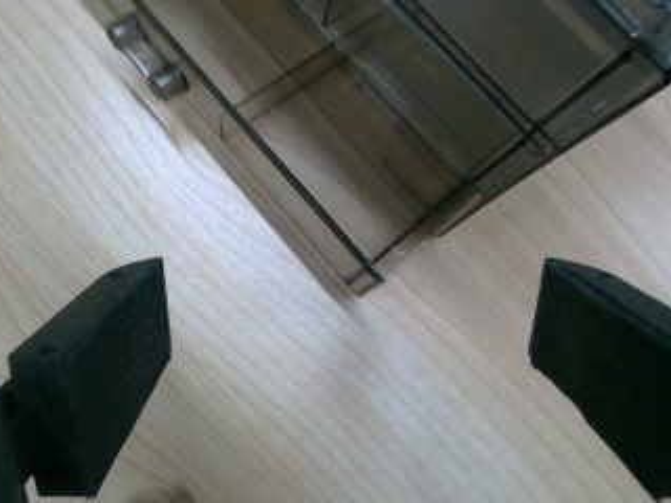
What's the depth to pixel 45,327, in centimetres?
~6.7 centimetres
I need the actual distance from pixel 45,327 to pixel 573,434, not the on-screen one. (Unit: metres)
~0.182 metres
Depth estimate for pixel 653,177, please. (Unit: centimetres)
~21.5 centimetres
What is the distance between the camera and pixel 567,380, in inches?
~3.4 inches
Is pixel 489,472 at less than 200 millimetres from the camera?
yes
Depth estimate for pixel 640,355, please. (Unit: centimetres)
~7.2 centimetres
